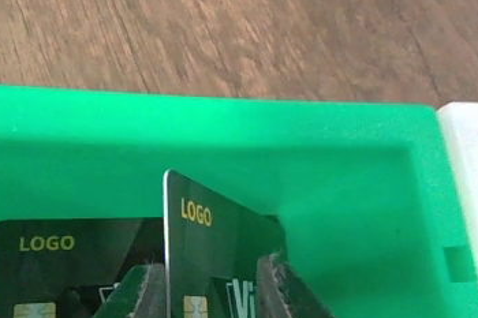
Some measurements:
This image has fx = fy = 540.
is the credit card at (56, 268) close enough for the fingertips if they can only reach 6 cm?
No.
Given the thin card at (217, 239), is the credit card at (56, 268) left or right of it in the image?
Left.
